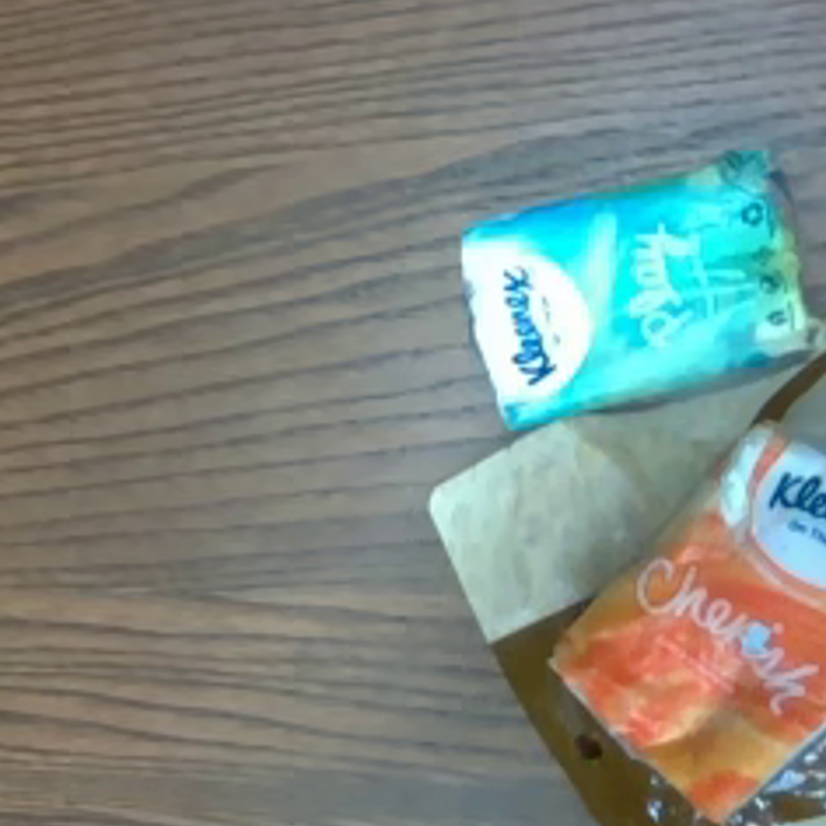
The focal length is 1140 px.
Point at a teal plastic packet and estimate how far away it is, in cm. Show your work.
Position in the image: (631, 288)
Edges: (478, 338), (792, 249)
Apparent size = √((792 − 478)² + (338 − 249)²) = 326 px
Physical size ≈ 7.2 cm
Depth = focal length × physical size / apparent size = 1140 × 7.2 / 326 = 25.2 cm
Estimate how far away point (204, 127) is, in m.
0.32
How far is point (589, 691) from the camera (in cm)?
25.6
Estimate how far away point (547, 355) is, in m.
0.27
